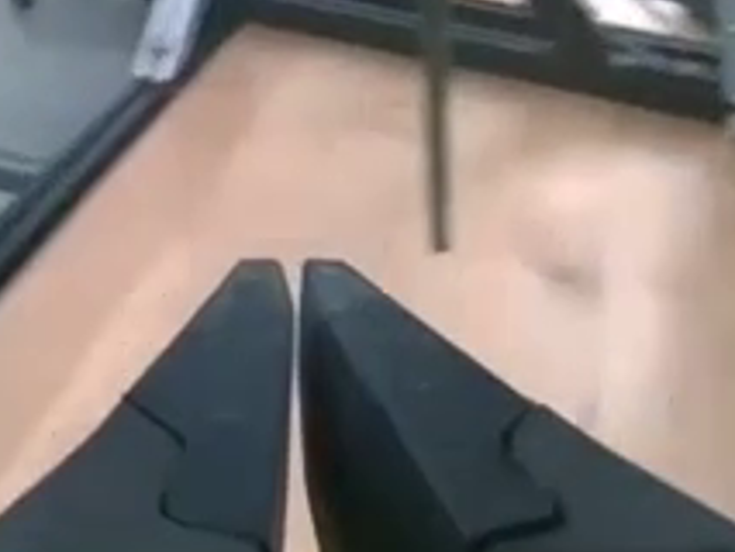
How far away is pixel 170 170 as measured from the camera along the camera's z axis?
1.780 ft

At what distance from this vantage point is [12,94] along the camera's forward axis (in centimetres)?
213.7

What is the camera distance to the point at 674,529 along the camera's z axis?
65 millimetres

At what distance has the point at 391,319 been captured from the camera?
0.093m

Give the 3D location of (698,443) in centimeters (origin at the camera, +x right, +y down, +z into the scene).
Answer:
(11.9, 5.9, 44.7)

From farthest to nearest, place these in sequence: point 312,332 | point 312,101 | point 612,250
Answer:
point 312,101, point 612,250, point 312,332

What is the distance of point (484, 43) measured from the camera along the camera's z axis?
0.673 meters

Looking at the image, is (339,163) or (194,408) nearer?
(194,408)

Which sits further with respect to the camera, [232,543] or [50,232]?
[50,232]

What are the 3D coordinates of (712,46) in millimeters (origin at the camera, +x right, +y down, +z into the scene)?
(205, -140, 705)

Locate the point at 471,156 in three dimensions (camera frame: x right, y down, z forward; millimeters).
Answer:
(52, -63, 598)

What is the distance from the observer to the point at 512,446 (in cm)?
7.4

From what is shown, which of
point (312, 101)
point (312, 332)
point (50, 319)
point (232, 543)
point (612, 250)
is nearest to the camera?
point (232, 543)

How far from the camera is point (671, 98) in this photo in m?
0.667

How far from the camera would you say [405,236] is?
0.528 metres

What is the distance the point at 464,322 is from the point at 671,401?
0.272 feet

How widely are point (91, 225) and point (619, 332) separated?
0.754 ft

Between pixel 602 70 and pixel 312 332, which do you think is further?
pixel 602 70

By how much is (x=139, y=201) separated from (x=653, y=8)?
16.53 inches

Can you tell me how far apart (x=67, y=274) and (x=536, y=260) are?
0.211m

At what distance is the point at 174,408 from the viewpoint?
0.075m

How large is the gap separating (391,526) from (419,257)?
0.438 meters

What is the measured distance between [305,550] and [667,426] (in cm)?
15.6
